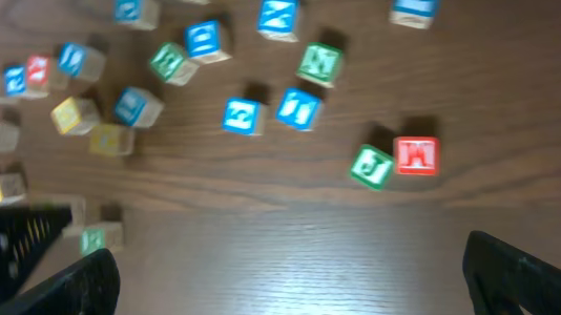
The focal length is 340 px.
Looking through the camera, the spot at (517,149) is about 28.1 cm away.
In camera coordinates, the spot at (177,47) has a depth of 33.4 cm.
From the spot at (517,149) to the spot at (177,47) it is 32.2 cm.
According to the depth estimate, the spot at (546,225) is 27.8 cm from the camera.
